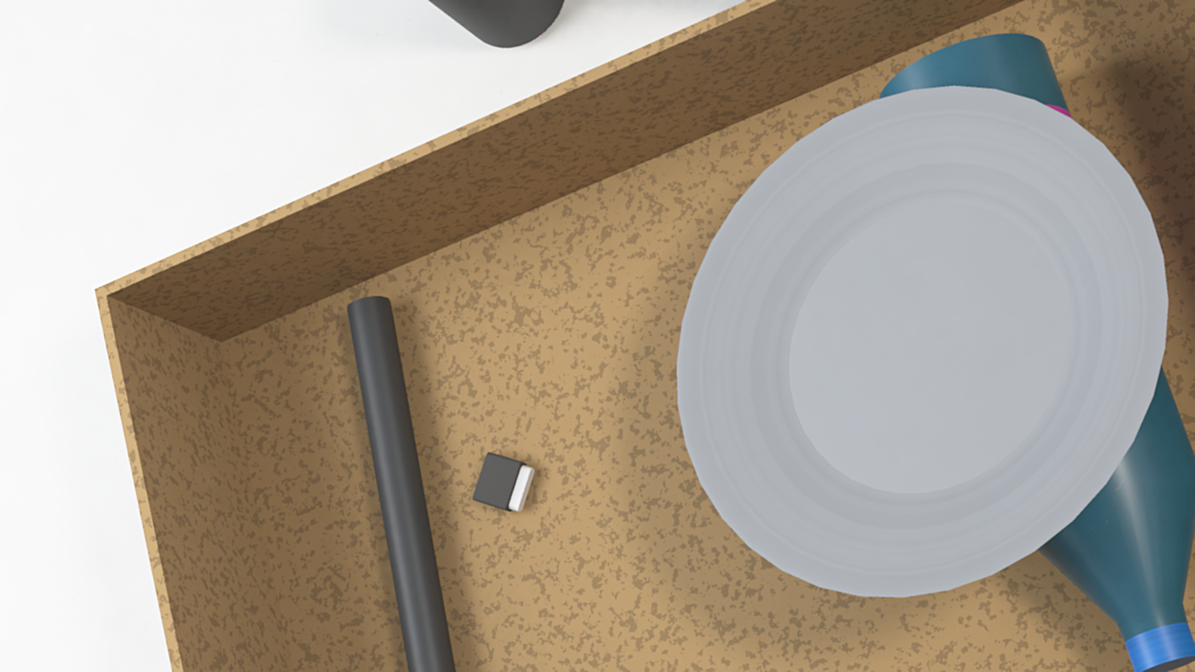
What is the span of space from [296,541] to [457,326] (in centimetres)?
15.2

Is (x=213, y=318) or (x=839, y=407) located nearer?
(x=839, y=407)

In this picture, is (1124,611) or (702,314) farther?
(702,314)

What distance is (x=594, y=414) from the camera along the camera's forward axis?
1293 mm

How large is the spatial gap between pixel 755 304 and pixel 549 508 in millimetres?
188

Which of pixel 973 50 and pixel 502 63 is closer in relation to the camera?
pixel 973 50

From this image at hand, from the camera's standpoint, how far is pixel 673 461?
1.269 metres

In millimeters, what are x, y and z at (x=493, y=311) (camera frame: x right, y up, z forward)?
(-58, 14, 1332)

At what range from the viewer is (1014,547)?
3.466 ft

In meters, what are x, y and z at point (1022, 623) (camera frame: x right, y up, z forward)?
(0.209, -0.142, 1.177)

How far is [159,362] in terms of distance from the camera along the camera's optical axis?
1321mm

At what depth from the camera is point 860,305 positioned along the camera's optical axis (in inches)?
45.44

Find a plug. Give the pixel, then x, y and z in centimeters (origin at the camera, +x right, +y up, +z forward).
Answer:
(503, 483), at (-5.1, -8.0, 129.5)

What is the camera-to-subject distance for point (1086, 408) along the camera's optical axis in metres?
1.068

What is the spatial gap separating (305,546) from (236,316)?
0.452 ft

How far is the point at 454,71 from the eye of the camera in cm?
138.1

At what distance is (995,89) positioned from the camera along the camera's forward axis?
115.5 centimetres

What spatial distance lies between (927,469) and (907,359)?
0.184 ft
